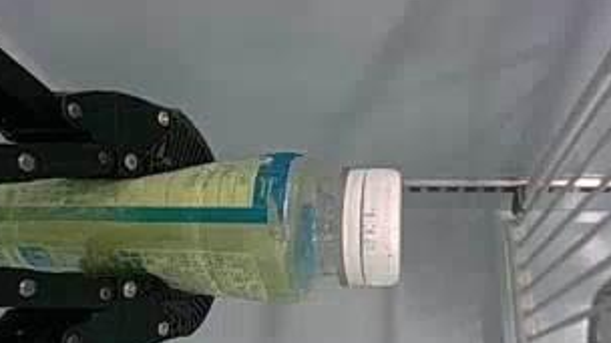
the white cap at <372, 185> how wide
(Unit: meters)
Width-wise, the white cap at <372, 185> comes in at 0.018 meters.
